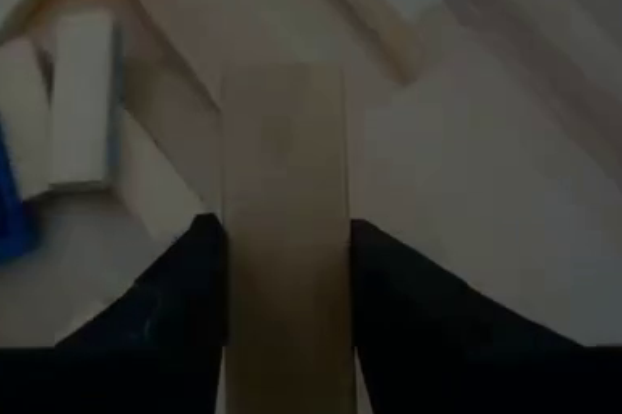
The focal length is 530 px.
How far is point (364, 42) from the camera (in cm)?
24.0
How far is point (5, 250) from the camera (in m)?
0.210
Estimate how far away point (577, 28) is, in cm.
23.2
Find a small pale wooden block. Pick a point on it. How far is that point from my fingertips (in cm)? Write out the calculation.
Where the fingertips would meet: pixel (286, 238), depth ≈ 10.9 cm
Small pale wooden block: pixel (15, 79), depth ≈ 23.5 cm
Ahead = object depth - fingertip depth = 23.5 - 10.9 = 12.6 cm
Right of the fingertips ≈ -11.0 cm
Down from the fingertips ≈ -5.0 cm
Total distance = √(ahead² + right² + down²) = √(12.6² + (-11.0)² + (-5.0)²) = 17.5 cm
